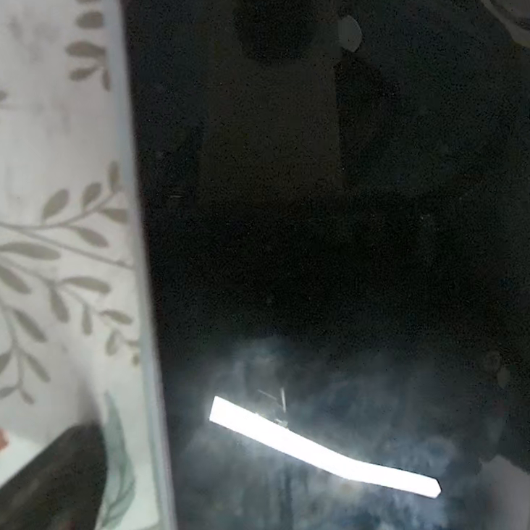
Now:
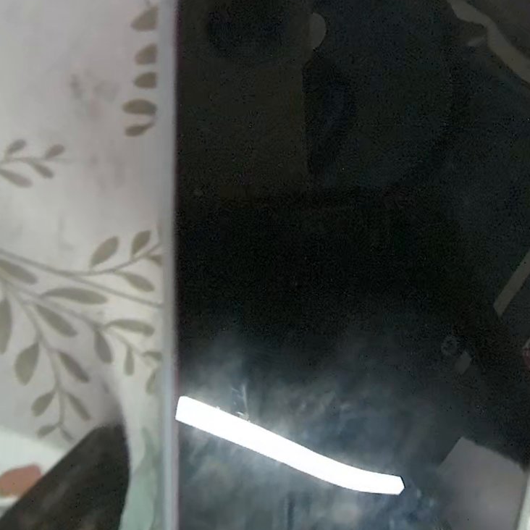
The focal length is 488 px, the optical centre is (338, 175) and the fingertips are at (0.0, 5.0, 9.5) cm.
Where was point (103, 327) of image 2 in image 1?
[58, 284]
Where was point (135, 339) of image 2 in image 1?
[91, 298]
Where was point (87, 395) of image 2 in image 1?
[46, 356]
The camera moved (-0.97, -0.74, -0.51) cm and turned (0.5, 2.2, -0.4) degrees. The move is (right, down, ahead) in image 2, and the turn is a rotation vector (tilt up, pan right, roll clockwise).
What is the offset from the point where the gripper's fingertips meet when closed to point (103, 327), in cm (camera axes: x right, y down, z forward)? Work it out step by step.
Match in image 1: (58, 284)
Lens distortion: small
Corrected for the turn = (58, 284) rotated by (-0.5, -2.2, 0.4) degrees = (31, 289)
Disparity in x = 31 − 103 = -72 px
Pixels from centre = 31 − 338 = -307 px
Depth = (focal length × move right − pixels from centre × move ahead) ÷ disparity = (488 × (-0.97) − (-307) × (-0.51)) ÷ (-72) = (-473.36 − 156.57) ÷ (-72) = -629.93 ÷ (-72) = 8.7 cm
Right of the camera = (x − centre x) × depth ÷ focal length = (103 − 338) × 8.7 ÷ 488 = -4.2 cm
Down from the camera = (y − centre y) × depth ÷ focal length = (327 − 175) × 8.7 ÷ 488 = 2.7 cm
From the fingertips = (right, down, depth) − fingertips = (-4.2, 2.7, 8.7) − (0.0, 5.0, 9.5) = (-4.2, -2.3, -0.8) cm
Would closing now pinch that exact spot? no
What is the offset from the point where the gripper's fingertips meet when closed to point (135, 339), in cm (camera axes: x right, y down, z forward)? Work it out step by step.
Match in image 1: (91, 298)
Lens distortion: small
Corrected for the turn = (91, 298) rotated by (-0.5, -2.2, 0.4) degrees = (65, 303)
Disparity in x = 65 − 135 = -70 px
Pixels from centre = 65 − 338 = -273 px
Depth = (focal length × move right − pixels from centre × move ahead) ÷ disparity = (488 × (-0.97) − (-273) × (-0.51)) ÷ (-70) = (-473.36 − 139.23) ÷ (-70) = -612.59 ÷ (-70) = 8.8 cm
Right of the camera = (x − centre x) × depth ÷ focal length = (135 − 338) × 8.8 ÷ 488 = -3.7 cm
Down from the camera = (y − centre y) × depth ÷ focal length = (339 − 175) × 8.8 ÷ 488 = 3.0 cm
From the fingertips = (right, down, depth) − fingertips = (-3.7, 3.0, 8.8) − (0.0, 5.0, 9.5) = (-3.7, -2.0, -0.7) cm
Would closing now pinch that exact spot? no
